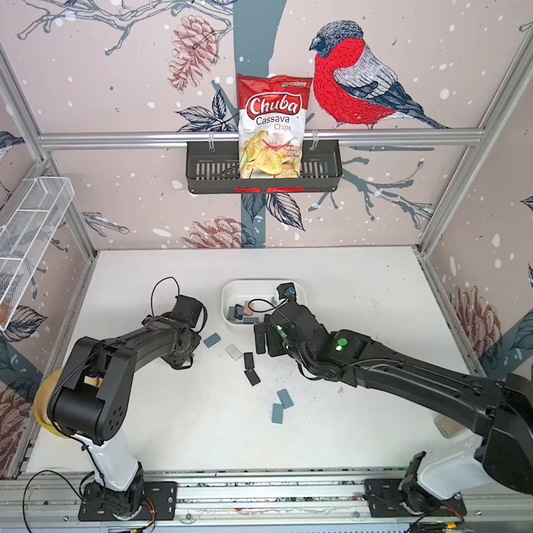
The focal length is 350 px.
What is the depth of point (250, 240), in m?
1.257
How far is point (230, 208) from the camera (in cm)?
116.5
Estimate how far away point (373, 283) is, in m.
1.136
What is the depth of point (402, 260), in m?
1.213
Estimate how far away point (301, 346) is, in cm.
60.9
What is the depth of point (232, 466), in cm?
79.1
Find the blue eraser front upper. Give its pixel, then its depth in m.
(285, 398), 0.893 m
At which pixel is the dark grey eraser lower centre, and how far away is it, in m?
(252, 377), 0.926 m
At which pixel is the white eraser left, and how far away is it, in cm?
(231, 349), 98.0 cm
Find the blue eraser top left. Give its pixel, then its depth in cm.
(212, 339), 99.9 cm
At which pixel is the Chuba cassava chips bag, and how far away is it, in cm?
(272, 110), 86.6 cm
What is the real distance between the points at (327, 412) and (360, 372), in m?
0.399
